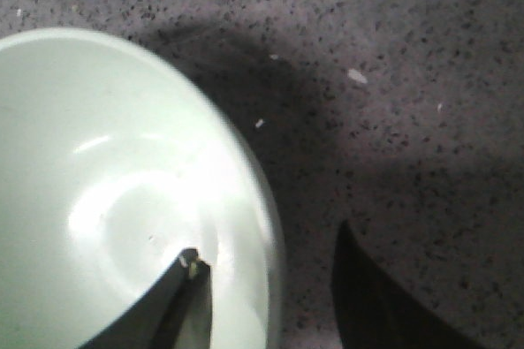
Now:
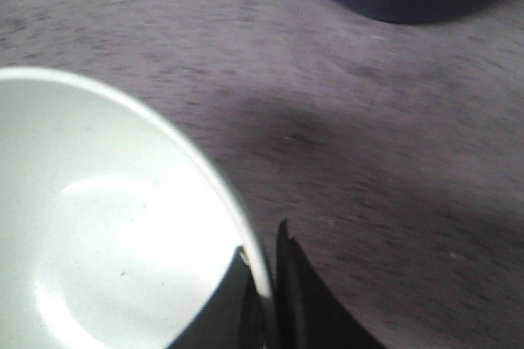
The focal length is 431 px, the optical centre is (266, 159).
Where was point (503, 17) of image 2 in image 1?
out of view
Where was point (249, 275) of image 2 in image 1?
on the gripper
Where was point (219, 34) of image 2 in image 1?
out of view
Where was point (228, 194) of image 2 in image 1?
moved
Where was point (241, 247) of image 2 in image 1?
on the gripper
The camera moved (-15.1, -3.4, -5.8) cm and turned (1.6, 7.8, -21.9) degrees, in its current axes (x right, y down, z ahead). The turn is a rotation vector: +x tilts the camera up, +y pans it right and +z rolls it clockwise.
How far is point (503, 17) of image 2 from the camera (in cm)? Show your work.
Same point in image 1: out of view, so can't triangulate
Depth by eye ≈ 22.2 cm
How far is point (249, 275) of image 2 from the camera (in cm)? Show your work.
Same point in image 1: it moves with the camera, so can't triangulate
Depth by eye ≈ 9.5 cm
